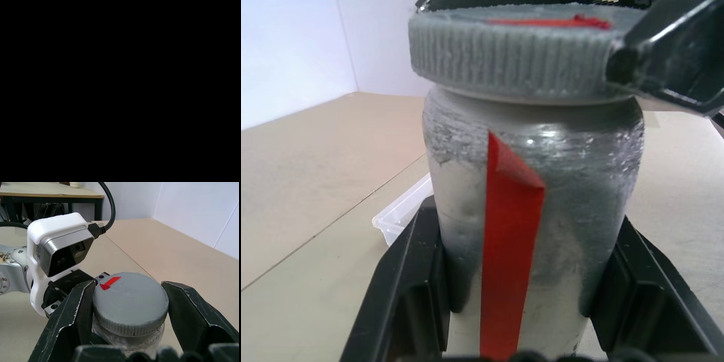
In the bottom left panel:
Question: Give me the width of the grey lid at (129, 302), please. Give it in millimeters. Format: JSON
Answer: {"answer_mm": 44}

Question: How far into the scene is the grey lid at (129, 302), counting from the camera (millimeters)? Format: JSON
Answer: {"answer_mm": 88}

